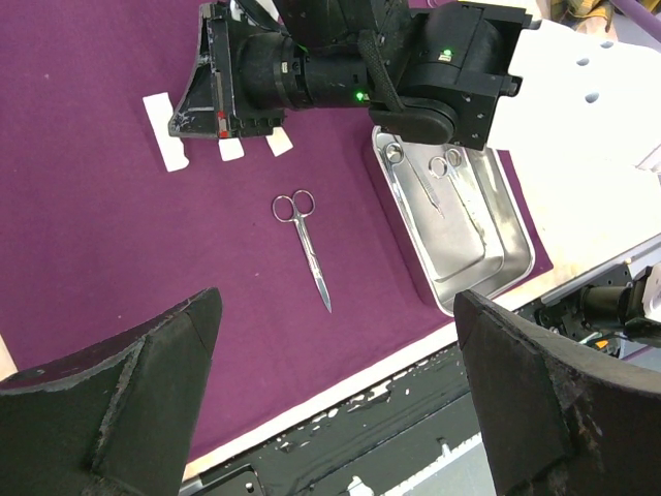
The lateral move that lines the hand up with the scissors at (x=302, y=240) is 0.040 m to the left.
The fingertips would draw level with the steel tray at (x=506, y=222) after a forward move of 0.285 m.
The steel tray at (x=506, y=222) is positioned to the gripper's right.
From where the picture was taken, the scissors at (x=302, y=240) are about 0.445 m away.
